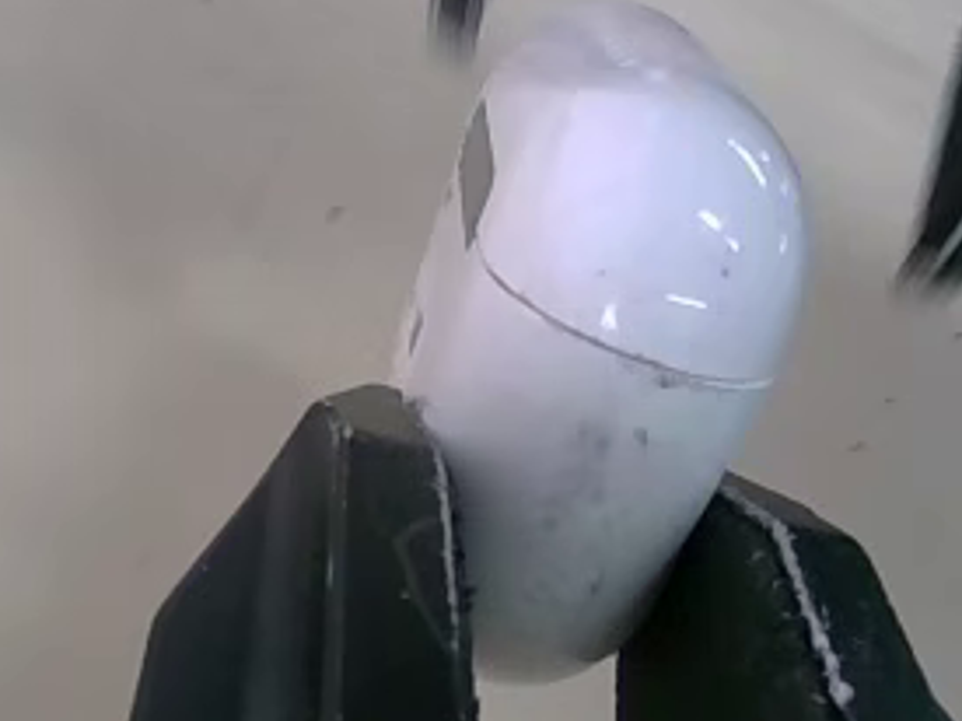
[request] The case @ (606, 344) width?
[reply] 2.2 cm wide.
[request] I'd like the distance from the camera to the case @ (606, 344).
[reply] The case @ (606, 344) sits about 7.5 cm away.
